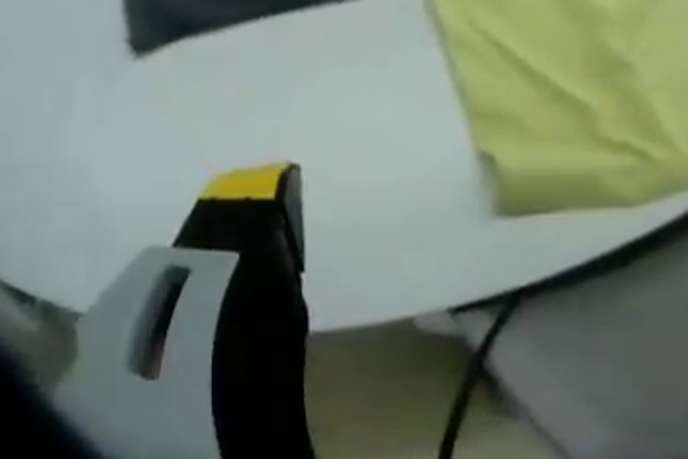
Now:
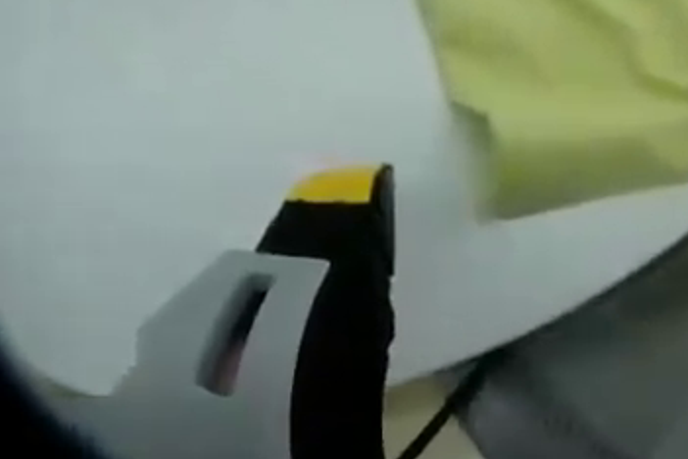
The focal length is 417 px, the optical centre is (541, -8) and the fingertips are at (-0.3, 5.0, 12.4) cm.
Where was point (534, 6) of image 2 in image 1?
[528, 95]
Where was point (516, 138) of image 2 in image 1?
[511, 169]
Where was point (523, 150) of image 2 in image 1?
[516, 177]
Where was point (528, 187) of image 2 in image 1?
[519, 199]
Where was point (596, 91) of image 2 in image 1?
[566, 145]
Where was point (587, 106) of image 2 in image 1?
[558, 154]
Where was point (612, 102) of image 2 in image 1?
[576, 152]
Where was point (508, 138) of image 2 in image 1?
[506, 169]
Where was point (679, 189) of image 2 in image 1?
[624, 208]
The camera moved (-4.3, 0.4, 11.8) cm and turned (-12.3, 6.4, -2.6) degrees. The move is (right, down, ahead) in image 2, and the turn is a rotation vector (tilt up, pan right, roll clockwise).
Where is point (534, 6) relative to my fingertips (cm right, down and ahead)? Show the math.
Match in image 1: (528, 95)
Lens distortion: small
Without the rotation = (528, 95) rotated by (12.3, -6.4, 2.6) degrees = (479, 2)
Parallax in x = 479 - 534 = -55 px
Pixels from centre = 479 - 541 = -62 px
Depth = (focal length × move right - pixels from centre × move ahead) / parallax = (417 × (-4.3) - (-62) × 11.8) / (-55) = (-1793.1 - (-731.6)) / (-55) = -1061.5 / (-55) = 19.3 cm
Right of the camera = (x - centre x) × depth / focal length = (534 - 541) × 19.3 / 417 = -0.3 cm
Down from the camera = (y - centre y) × depth / focal length = (6 - (-8)) × 19.3 / 417 = 0.6 cm
Offset = (right, down, depth) - fingertips = (-0.3, 0.6, 19.3) - (-0.3, 5.0, 12.4) = (0.0, -4.4, 6.9) cm
Between the fingers? no
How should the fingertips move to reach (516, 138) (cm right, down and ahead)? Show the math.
Match in image 1: (511, 169)
Lens distortion: too large to triangulate
Depth ≈ 15.4 cm
Right of the camera ≈ -1.0 cm
Down from the camera ≈ 5.6 cm
Offset = (right, down, depth) - fingertips = (-1.0, 5.6, 15.4) - (-0.3, 5.0, 12.4) = (-0.7, 0.6, 3.0) cm
Between the fingers? no
